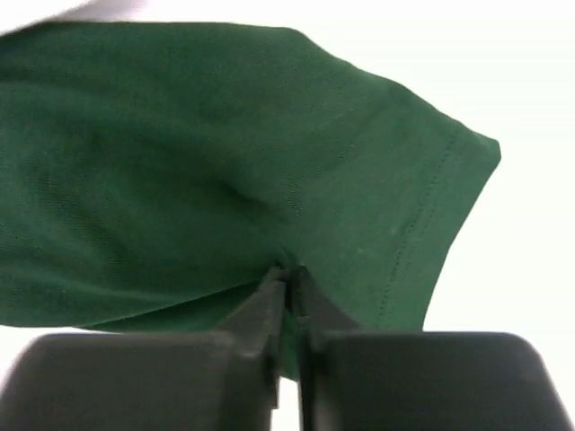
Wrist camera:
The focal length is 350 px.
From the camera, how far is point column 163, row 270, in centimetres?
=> 14.2
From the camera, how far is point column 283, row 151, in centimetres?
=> 14.0
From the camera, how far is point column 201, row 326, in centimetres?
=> 14.8
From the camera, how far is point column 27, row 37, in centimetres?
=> 13.2
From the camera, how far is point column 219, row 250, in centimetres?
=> 14.3
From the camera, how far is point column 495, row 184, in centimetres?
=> 16.3
